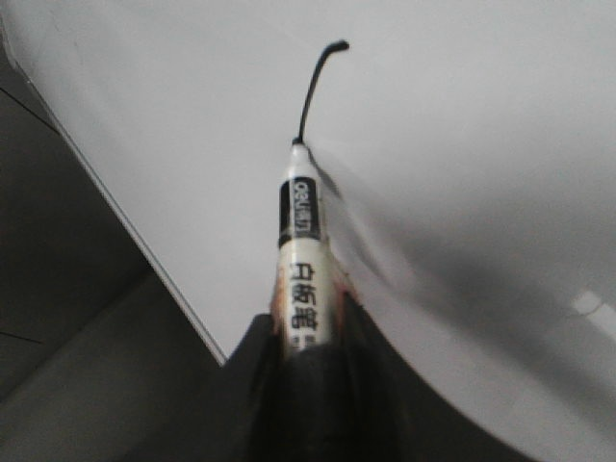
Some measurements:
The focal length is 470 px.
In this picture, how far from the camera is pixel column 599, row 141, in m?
0.100 m
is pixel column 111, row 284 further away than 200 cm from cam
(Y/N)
N
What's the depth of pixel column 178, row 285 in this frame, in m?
0.405 m
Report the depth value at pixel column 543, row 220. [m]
0.116 m
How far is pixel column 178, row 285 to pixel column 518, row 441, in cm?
31.0 cm
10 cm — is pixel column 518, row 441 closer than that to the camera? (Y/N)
N
